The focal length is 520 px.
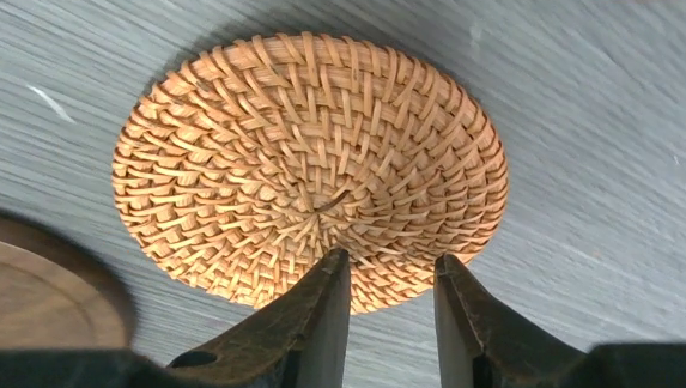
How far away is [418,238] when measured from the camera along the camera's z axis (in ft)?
0.46

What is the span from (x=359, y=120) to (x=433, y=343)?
0.373ft

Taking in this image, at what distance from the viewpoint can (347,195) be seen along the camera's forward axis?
13.0 cm

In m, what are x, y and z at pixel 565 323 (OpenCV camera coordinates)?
(0.086, 0.050, 0.190)

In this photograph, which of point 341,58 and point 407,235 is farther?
point 407,235

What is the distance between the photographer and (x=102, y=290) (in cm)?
16.1

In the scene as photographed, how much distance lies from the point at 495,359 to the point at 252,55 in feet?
0.25

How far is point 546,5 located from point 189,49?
0.251 feet

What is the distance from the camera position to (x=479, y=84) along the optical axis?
4.70 inches

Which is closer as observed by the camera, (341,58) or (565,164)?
(341,58)

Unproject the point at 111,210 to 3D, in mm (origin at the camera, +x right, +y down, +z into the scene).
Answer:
(-61, 4, 145)

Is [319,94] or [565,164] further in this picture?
[565,164]

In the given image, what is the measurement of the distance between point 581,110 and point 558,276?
0.224ft

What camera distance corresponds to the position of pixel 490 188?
12.9 centimetres

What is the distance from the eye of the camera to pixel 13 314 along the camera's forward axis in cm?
17.1

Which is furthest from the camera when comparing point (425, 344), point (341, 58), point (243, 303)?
point (425, 344)

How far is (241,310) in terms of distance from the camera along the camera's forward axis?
17.9 centimetres

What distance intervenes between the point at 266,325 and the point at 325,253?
53 mm

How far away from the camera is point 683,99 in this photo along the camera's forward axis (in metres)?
0.12

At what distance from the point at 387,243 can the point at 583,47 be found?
0.07 m

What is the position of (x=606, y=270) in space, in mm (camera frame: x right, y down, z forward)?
(91, 26, 168)

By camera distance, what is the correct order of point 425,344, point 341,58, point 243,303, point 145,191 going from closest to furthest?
point 341,58
point 145,191
point 243,303
point 425,344

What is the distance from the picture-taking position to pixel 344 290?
128mm
